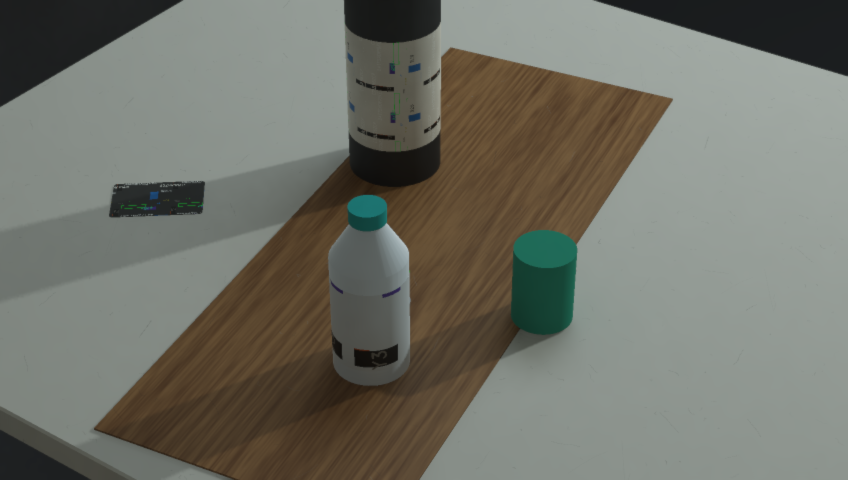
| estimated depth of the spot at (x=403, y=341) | 1.2 meters |
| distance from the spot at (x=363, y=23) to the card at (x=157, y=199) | 0.3 meters |
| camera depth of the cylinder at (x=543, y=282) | 1.3 meters |
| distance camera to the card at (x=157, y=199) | 1.5 meters |
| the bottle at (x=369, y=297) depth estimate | 1.2 meters |
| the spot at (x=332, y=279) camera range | 1.2 meters |
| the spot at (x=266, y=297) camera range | 1.3 meters |
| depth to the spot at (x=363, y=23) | 1.4 meters |
